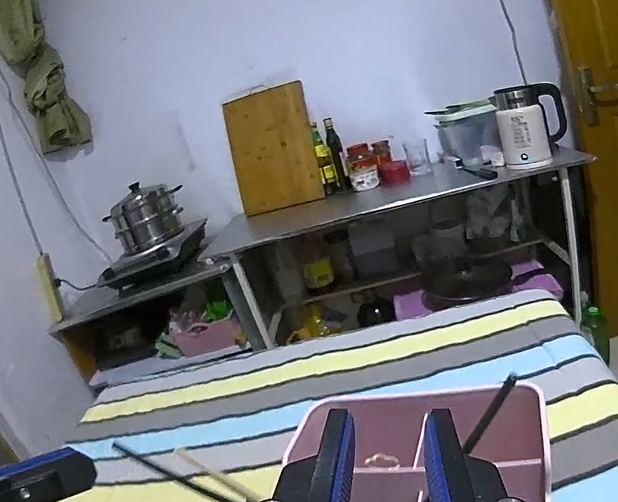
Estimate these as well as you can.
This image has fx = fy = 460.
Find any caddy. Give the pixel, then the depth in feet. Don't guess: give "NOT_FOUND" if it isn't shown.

(525, 443), 0.8 ft

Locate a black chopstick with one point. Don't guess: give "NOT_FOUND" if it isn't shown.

(182, 480)

